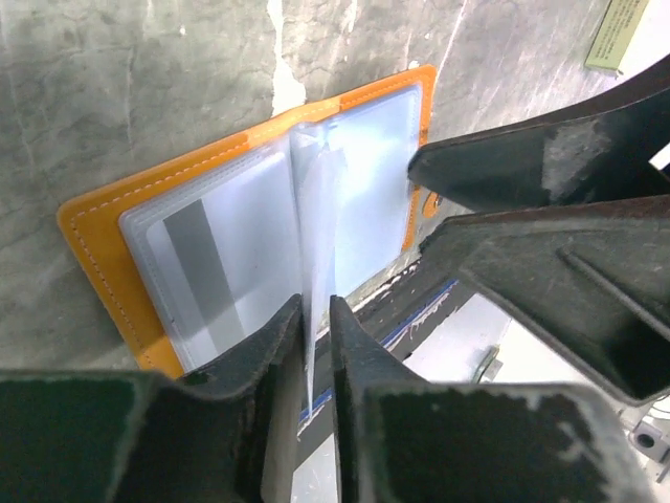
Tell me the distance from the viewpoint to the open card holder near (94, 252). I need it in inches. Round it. 4in.
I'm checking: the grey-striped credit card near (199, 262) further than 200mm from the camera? No.
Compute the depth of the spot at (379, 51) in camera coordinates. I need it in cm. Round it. 17cm.
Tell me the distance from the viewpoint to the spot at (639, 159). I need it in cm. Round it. 15cm.
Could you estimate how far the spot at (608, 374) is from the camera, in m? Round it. 0.12m.
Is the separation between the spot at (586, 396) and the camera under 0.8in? No.
